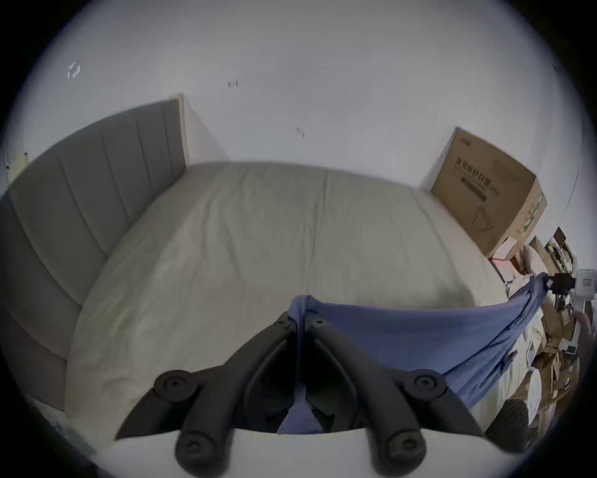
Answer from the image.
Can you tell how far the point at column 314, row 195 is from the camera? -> 63.4 cm
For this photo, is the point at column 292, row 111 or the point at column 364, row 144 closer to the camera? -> the point at column 292, row 111
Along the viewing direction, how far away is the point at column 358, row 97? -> 62.3 cm
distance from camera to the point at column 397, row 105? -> 62.7 cm
